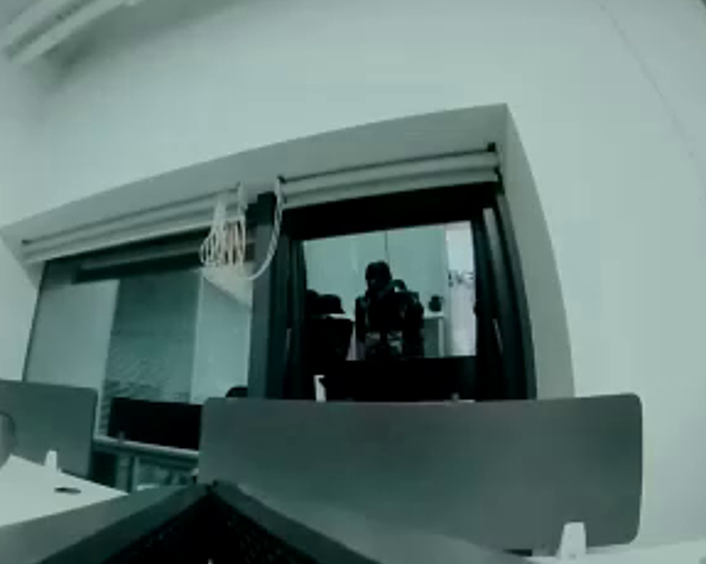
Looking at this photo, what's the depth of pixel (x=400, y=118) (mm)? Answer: 1061 mm
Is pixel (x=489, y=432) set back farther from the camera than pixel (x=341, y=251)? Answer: no
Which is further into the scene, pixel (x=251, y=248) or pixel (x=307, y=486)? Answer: pixel (x=251, y=248)
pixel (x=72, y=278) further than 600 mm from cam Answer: yes
